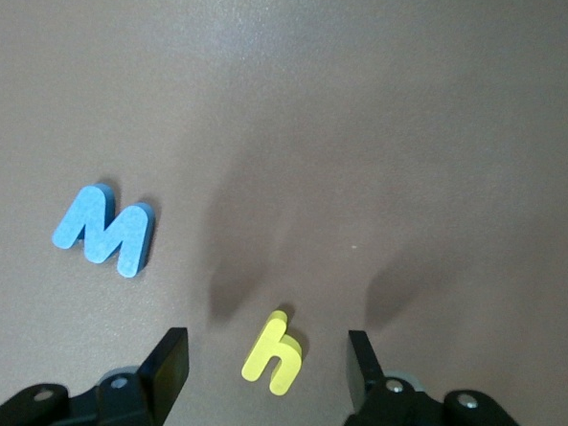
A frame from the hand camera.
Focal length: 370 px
Of the surface at (387, 392) and the surface at (415, 340), the more distant from the viewpoint is the surface at (415, 340).
The camera's distance to the surface at (174, 393) comes out to 14 cm.
The estimated depth of the surface at (436, 156) from the camera is 16 cm.
From the lens, the surface at (501, 366) is about 17 cm away.
